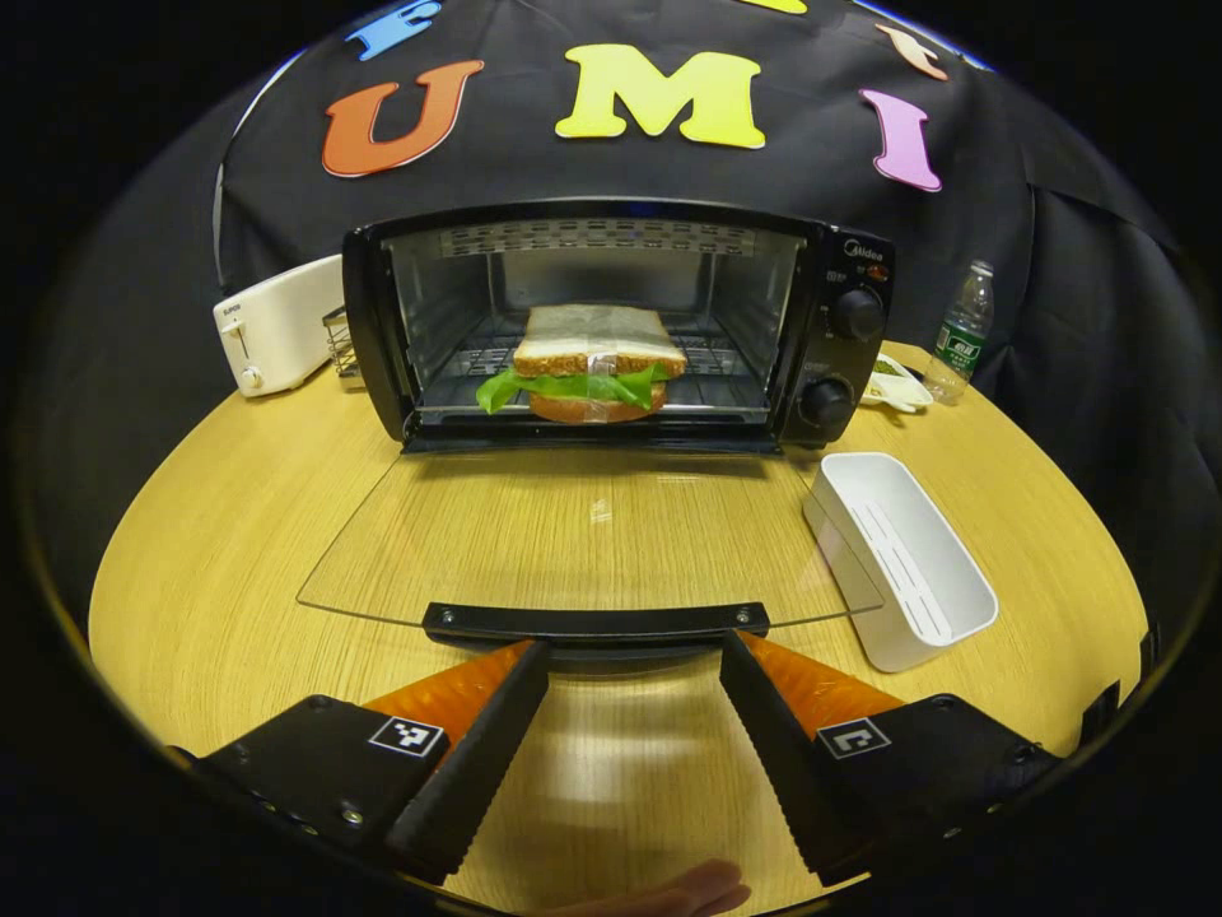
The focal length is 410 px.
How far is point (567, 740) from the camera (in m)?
0.134
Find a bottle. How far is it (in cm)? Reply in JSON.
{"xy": [968, 320], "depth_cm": 31.6}
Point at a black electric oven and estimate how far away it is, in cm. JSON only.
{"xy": [764, 288], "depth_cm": 24.5}
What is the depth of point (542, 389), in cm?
21.5
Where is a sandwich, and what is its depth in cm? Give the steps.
Position in the image: (600, 358)
Opposite edges: (512, 364), (685, 364)
Size in pixels = 685 - 512 = 173 px
Actual size ≈ 9.9 cm
Distance from the camera = focal length · actual size / size in pixels = 410 · 9.9 / 173 = 23.5 cm
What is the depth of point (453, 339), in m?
0.293
